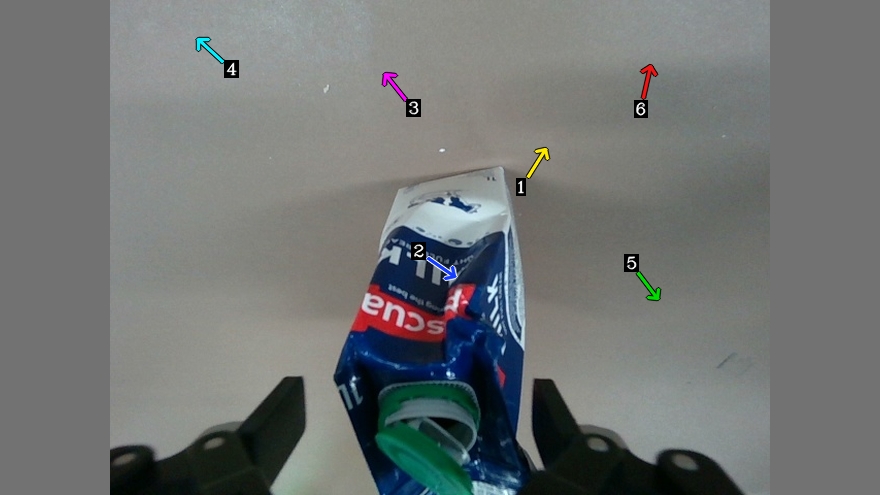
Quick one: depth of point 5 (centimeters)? 31.6 cm
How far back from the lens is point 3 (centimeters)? 25.4 cm
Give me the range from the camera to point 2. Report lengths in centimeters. 16.3 cm
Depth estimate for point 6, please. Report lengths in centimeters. 24.2 cm
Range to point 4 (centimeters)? 25.1 cm
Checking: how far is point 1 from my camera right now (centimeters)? 26.9 cm
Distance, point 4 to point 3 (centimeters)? 12.0 cm
